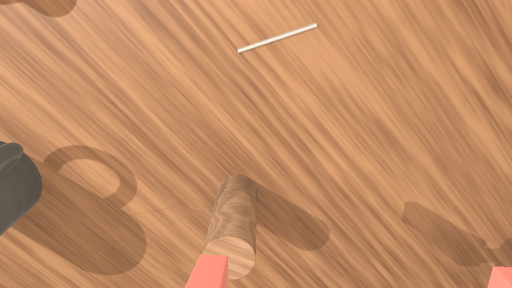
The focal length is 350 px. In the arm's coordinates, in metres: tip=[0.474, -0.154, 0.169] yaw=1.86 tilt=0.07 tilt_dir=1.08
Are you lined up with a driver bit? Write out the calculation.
Driver bit: at (278, 37)
Going straight down, the gripper lands at: (300, 115)
Gap right in the image ≈ -0.020 m
Gap up in the image ≈ 0.056 m
Image right, in the arm's axes = (cos(yaw), sin(yaw)) = (cos(1.86), sin(1.86)) = (-0.285, 0.958)
Image up, in the arm's axes = (-sin(yaw), cos(yaw)) = (-0.958, -0.285)
Move = gap right × image right + gap up × image up = -0.020 × (-0.285, 0.958) + 0.056 × (-0.958, -0.285) = (-0.048, -0.035) m
Goal = tip + move = (0.474, -0.154) + (-0.048, -0.035) = (0.426, -0.189) m
Distance to move = √((-0.048)² + (-0.035)²) = 0.059 m
Lined up (within 0.02 m)? 0.059 ≥ 0.02, so no
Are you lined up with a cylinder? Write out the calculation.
Cylinder: at (234, 225)
Going straight down, the gripper lands at: (300, 115)
Gap right in the image ≈ -0.044 m
Gap up in the image ≈ -0.050 m
Image right, in the arm's axes = (cos(yaw), sin(yaw)) = (cos(1.86), sin(1.86)) = (-0.285, 0.958)
Image up, in the arm's axes = (-sin(yaw), cos(yaw)) = (-0.958, -0.285)
Move = gap right × image right + gap up × image up = -0.044 × (-0.285, 0.958) + (-0.050) × (-0.958, -0.285) = (0.060, -0.028) m
Goal = tip + move = (0.474, -0.154) + (0.060, -0.028) = (0.534, -0.182) m
Distance to move = √(0.060² + (-0.028)²) = 0.066 m
Lined up (within 0.02 m)? 0.066 ≥ 0.02, so no
